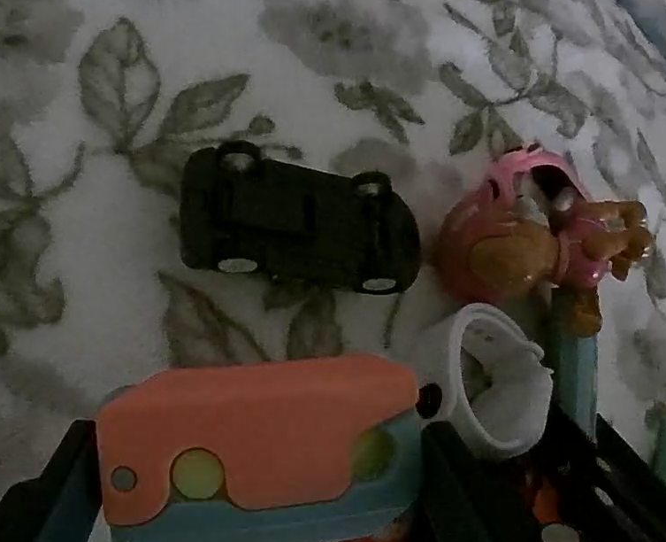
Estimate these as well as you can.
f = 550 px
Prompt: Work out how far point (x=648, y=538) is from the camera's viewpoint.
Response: 11.6 centimetres

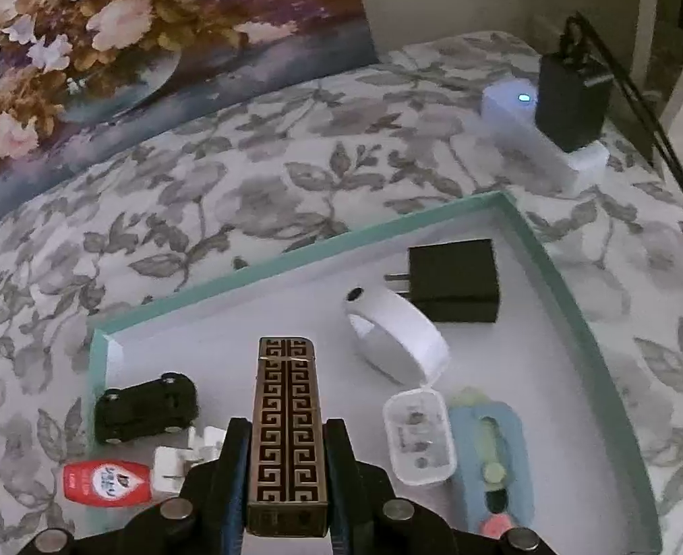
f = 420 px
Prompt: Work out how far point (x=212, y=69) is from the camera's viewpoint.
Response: 39.6 centimetres

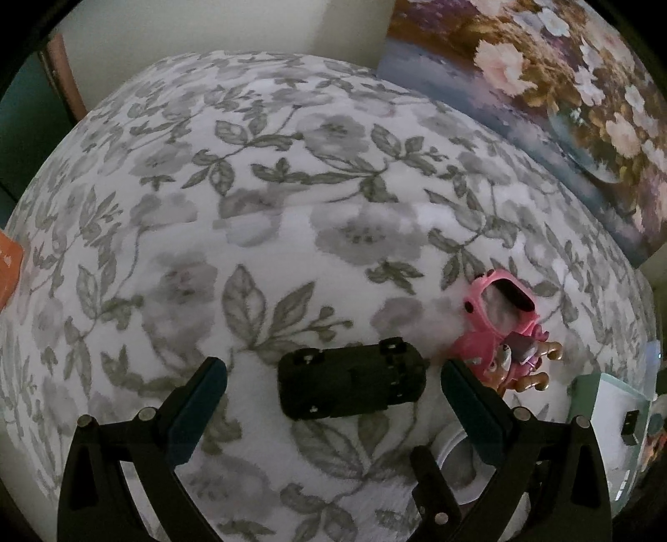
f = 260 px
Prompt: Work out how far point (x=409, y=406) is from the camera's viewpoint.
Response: 13.6 centimetres

